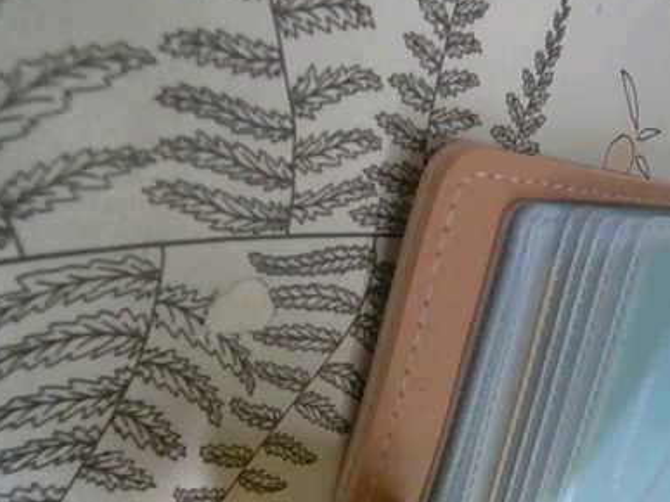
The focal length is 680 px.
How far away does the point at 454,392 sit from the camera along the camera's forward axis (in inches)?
3.38

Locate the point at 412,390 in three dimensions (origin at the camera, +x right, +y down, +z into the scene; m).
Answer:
(0.010, 0.017, 0.082)

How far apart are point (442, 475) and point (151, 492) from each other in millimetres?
39

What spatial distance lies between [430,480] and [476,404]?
0.012 m

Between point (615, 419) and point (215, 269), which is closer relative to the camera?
point (215, 269)

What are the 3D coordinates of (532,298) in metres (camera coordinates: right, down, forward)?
(0.025, 0.006, 0.085)

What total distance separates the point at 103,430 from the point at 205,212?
2.2 centimetres

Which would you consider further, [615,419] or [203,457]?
[615,419]

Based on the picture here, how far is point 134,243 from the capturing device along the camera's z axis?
0.060 m

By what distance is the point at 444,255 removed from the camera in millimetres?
78

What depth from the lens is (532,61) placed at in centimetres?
8.5

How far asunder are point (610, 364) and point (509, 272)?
0.090 feet

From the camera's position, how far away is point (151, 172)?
5.9 centimetres

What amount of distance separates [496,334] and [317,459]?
0.090 ft

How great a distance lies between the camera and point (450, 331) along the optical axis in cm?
8.2

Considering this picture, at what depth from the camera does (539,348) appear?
0.089 m

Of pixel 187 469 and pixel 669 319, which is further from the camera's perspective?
pixel 669 319

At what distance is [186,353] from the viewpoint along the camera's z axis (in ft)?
0.215

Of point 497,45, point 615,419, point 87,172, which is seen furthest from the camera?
point 615,419

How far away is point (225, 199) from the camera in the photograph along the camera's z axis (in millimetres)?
64

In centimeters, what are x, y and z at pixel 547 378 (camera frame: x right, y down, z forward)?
(3.0, 1.8, 9.1)

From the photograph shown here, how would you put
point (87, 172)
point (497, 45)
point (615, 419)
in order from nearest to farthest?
point (87, 172), point (497, 45), point (615, 419)
